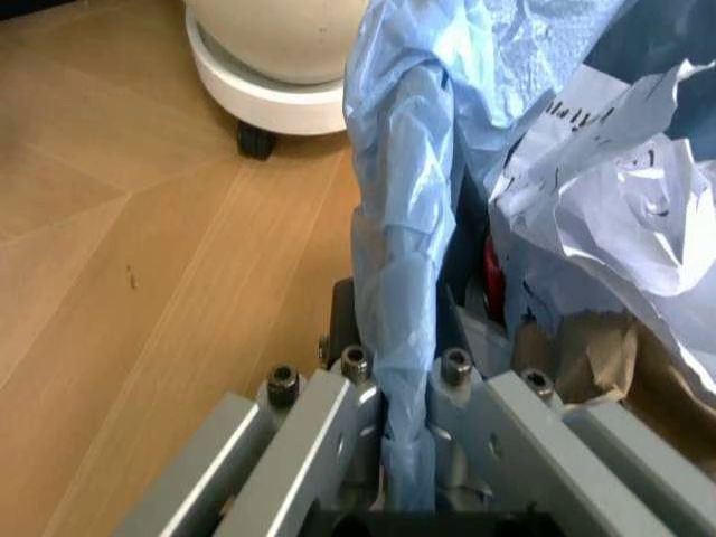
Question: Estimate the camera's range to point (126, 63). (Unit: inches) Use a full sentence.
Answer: Point (126, 63) is at a depth of 26.1in.

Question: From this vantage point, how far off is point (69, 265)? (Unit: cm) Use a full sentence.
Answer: The distance between the lens and point (69, 265) is 50.4cm.

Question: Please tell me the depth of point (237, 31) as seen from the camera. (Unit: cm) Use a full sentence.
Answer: The estimated depth of point (237, 31) from the camera is 43.3cm.

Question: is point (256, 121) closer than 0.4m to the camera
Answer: No

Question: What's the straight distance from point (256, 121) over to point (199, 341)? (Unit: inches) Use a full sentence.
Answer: Point (256, 121) and point (199, 341) sit about 9.5in from each other.

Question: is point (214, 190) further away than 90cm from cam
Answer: No

